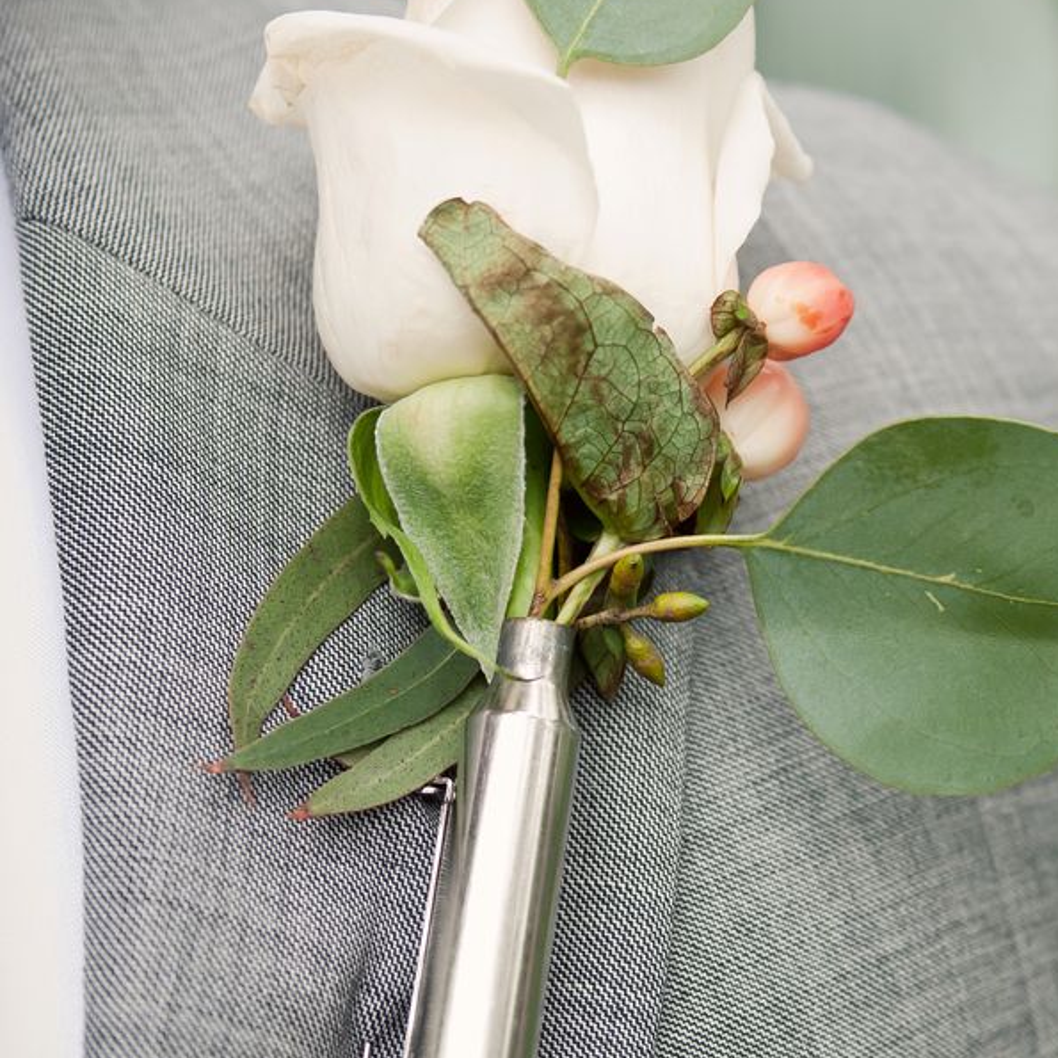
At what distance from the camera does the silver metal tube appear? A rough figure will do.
0.28 meters
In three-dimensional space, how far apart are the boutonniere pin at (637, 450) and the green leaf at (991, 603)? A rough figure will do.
0.04 meters
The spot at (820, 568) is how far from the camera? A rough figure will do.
0.29 meters
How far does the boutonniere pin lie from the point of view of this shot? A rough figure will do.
0.29 meters
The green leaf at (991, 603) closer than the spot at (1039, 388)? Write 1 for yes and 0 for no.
1
